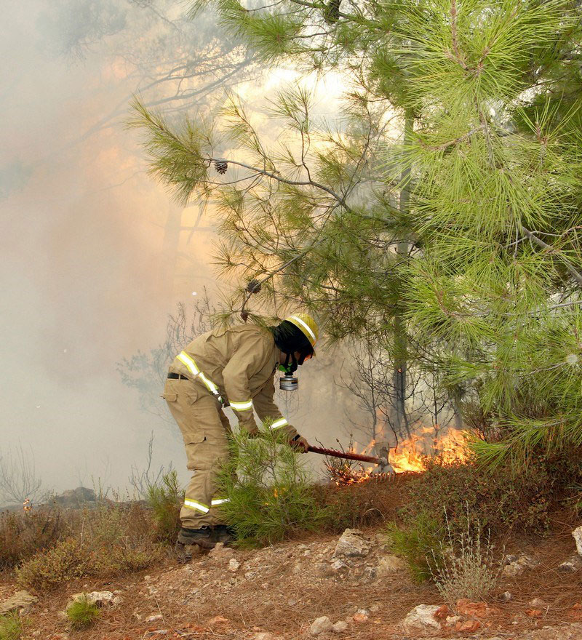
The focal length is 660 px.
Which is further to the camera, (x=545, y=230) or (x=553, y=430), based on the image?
(x=545, y=230)

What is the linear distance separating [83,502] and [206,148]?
13.5ft

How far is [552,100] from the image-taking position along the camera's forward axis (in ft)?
12.5

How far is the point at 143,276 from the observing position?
7168mm

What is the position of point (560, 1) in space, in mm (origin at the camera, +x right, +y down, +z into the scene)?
(989, -1170, 2410)

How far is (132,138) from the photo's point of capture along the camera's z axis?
731 cm

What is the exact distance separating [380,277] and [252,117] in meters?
3.77

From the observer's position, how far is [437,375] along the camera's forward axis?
486 cm

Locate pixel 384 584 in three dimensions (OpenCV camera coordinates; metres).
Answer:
(0.47, 1.32, 3.27)

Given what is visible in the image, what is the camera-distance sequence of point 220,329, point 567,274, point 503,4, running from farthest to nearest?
point 220,329 > point 567,274 > point 503,4

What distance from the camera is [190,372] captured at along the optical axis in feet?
14.1

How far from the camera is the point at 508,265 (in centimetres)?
270

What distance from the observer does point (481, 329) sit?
9.00 feet

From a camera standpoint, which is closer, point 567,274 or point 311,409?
point 567,274

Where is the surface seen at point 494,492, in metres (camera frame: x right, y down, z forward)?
(1.08, 0.92, 3.49)

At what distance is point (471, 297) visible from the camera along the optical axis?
2.69 meters

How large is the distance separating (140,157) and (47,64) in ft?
4.51

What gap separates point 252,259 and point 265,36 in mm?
1486

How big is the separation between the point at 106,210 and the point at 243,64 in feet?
7.45

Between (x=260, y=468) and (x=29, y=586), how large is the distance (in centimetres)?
147

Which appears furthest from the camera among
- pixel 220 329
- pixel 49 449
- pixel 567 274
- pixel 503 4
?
pixel 49 449

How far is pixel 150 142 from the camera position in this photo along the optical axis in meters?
4.31

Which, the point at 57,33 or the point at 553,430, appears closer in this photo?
the point at 553,430
